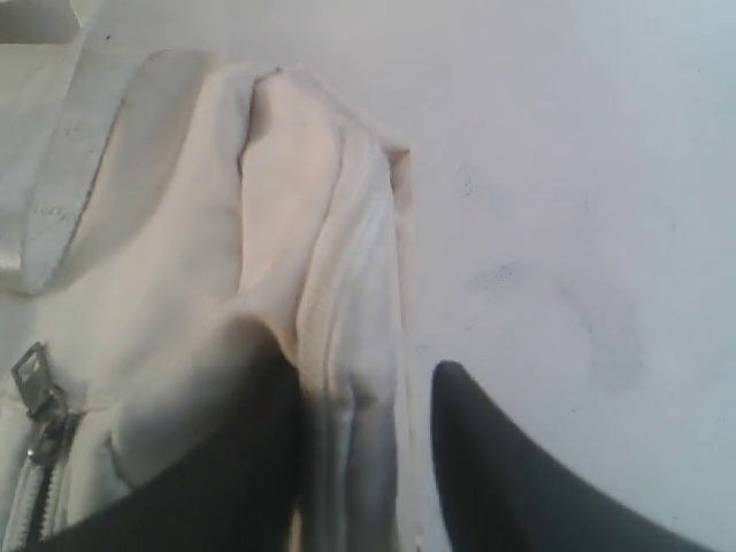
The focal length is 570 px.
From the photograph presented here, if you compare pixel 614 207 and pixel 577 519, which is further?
pixel 614 207

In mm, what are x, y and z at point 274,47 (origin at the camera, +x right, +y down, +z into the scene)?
(-49, -108, 302)

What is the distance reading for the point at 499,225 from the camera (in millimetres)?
293

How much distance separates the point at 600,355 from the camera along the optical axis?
0.289 m

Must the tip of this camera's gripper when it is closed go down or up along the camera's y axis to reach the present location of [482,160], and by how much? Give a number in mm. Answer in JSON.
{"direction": "up", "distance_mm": 79}

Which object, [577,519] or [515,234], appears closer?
[577,519]

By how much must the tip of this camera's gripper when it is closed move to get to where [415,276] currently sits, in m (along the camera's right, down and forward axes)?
(0.026, -0.019, 0.175)

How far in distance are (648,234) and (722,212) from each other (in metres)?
0.038

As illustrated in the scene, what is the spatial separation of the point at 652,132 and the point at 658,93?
20 mm

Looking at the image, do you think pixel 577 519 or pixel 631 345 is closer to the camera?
pixel 577 519

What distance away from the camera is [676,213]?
28.8cm

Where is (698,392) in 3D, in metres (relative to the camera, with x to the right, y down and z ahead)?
(0.165, 0.070, 0.285)

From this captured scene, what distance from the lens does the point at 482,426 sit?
0.294ft

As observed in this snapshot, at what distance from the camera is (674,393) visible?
0.286 meters

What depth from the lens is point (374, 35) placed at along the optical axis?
0.983 feet

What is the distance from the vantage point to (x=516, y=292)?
29.2 cm

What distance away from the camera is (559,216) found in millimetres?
292

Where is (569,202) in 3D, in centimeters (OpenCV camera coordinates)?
(10.4, -2.5, 29.1)

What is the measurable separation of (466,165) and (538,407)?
130 mm

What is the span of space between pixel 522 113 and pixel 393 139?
68 millimetres

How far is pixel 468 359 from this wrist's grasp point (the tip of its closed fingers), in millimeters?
182

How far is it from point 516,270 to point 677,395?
100mm

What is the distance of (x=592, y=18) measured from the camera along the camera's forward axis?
29.2cm

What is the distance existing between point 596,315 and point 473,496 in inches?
9.52

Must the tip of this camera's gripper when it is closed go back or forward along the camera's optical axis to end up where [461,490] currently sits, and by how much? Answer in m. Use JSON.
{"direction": "back", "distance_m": 0.044}
